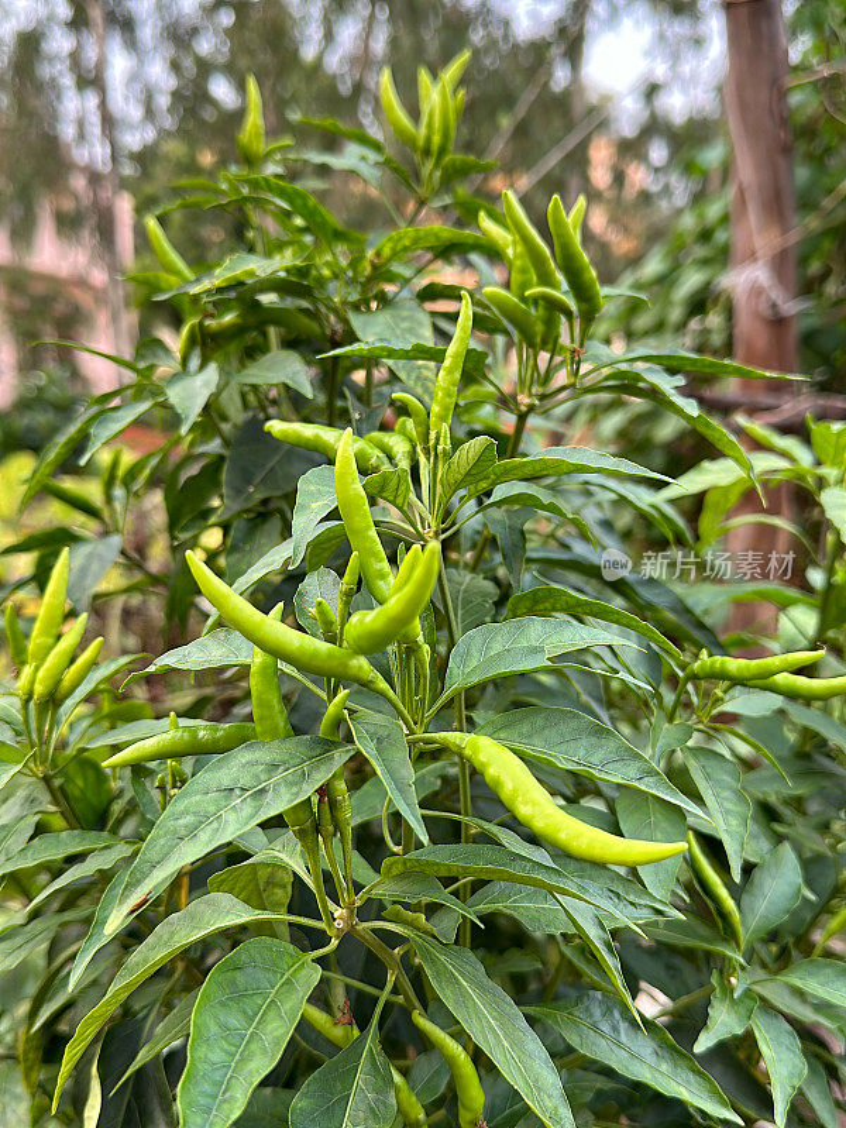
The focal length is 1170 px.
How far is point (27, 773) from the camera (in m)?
0.379
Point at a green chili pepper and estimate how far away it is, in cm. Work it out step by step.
Location: (546, 808)
Edges: (436, 735), (645, 865)
Apparent span = √((645 - 436)² + (865 - 735)²) = 246 px
Real span ≈ 5.4 cm
Distance from the camera = focal length × real span / apparent span = 1170 × 5.4 / 246 = 25.7 cm
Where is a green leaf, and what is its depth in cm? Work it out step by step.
Location: (498, 869)
Edges: (391, 855), (616, 903)
Apparent span = √((616 - 391)² + (903 - 855)²) = 230 px
Real span ≈ 5.9 cm
Distance from the camera = focal length × real span / apparent span = 1170 × 5.9 / 230 = 30.0 cm
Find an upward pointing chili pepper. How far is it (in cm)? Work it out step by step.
Location: (285, 636)
Edges: (185, 557), (392, 698)
Apparent span = √((392 - 185)² + (698 - 557)²) = 250 px
Real span ≈ 5.7 cm
Distance from the camera = focal length × real span / apparent span = 1170 × 5.7 / 250 = 26.7 cm
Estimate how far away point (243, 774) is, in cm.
27.5
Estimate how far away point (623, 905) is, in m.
0.321
